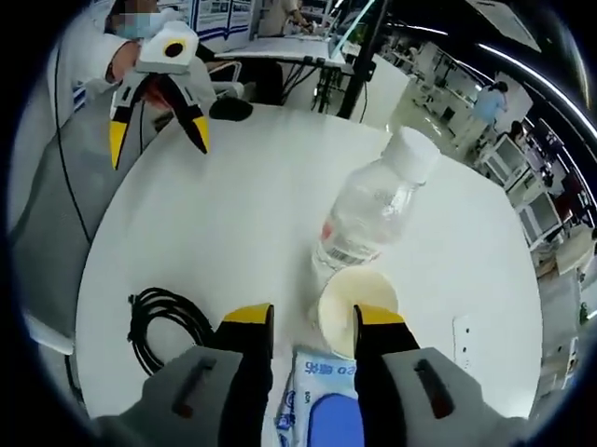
### Do you think the bottle located at (x=373, y=214) or the dark seat located at (x=230, y=109) is closer to the camera? Answer in a sentence.
Looking at the bottle located at (x=373, y=214) and the dark seat located at (x=230, y=109), what sits nearer the lens is the bottle.

### Do you think the cup located at (x=357, y=299) or the surface at (x=464, y=202) is closer to the camera? Answer in a sentence.
Looking at the cup located at (x=357, y=299) and the surface at (x=464, y=202), what sits nearer the lens is the cup located at (x=357, y=299).

### Do you think the surface at (x=150, y=195) or the surface at (x=320, y=255) is closer to the camera? Answer in a sentence.
Looking at the surface at (x=150, y=195) and the surface at (x=320, y=255), what sits nearer the lens is the surface at (x=320, y=255).

### Do you think the surface at (x=397, y=250) or the surface at (x=464, y=152) is closer to the camera? Answer in a sentence.
Looking at the surface at (x=397, y=250) and the surface at (x=464, y=152), what sits nearer the lens is the surface at (x=397, y=250).

### Do you think the surface at (x=409, y=256) or the surface at (x=325, y=261) is closer to the camera? Answer in a sentence.
Looking at the surface at (x=409, y=256) and the surface at (x=325, y=261), what sits nearer the lens is the surface at (x=325, y=261).

